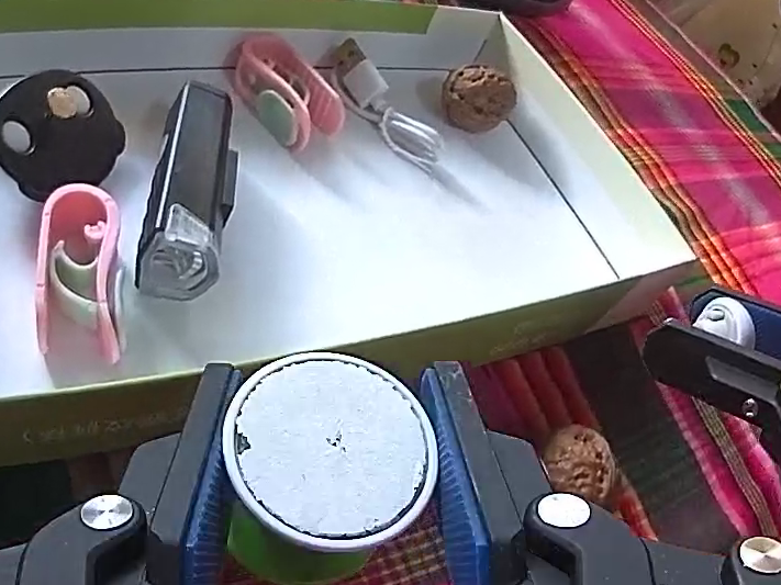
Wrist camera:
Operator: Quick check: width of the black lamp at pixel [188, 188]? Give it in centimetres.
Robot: 2.3 centimetres
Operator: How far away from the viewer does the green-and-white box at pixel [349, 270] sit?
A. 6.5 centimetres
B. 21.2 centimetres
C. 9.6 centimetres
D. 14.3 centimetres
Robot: B
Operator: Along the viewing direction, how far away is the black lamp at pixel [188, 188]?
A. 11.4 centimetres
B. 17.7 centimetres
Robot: B
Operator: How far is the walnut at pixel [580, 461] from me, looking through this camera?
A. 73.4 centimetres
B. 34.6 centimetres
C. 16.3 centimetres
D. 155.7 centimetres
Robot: C
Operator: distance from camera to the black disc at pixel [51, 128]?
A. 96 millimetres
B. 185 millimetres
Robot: B
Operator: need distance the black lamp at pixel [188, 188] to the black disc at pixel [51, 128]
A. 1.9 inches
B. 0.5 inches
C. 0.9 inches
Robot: A
